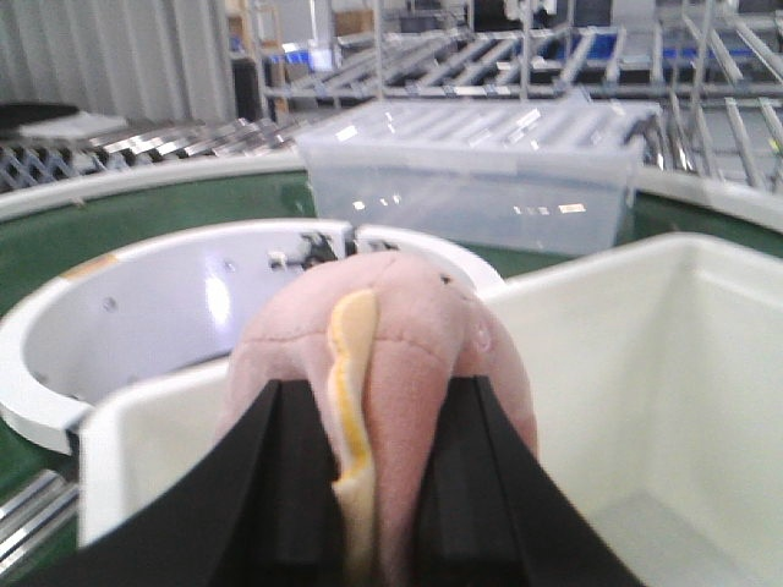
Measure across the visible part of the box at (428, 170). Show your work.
Physical size ≈ 54.5 cm
Endpoints: (307, 164), (632, 180)
Apparent size = √((632 - 307)² + (180 - 164)²) = 325 px
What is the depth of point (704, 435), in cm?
43.2
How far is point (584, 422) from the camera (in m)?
0.42
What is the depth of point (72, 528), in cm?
50.8
